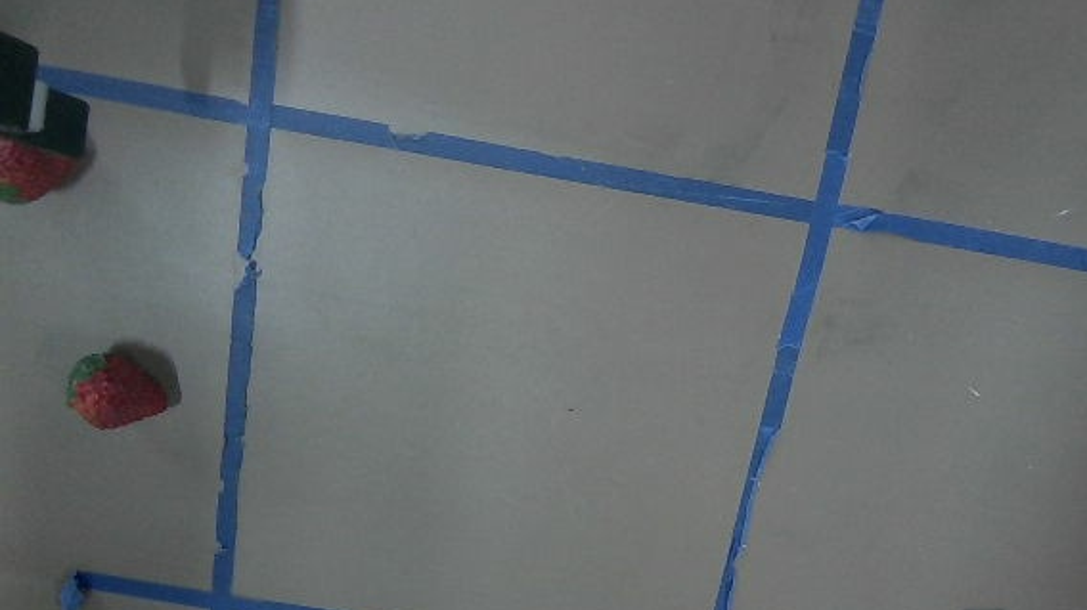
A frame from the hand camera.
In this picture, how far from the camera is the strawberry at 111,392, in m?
That's 0.38 m.
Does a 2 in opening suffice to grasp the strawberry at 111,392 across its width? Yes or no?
Yes.
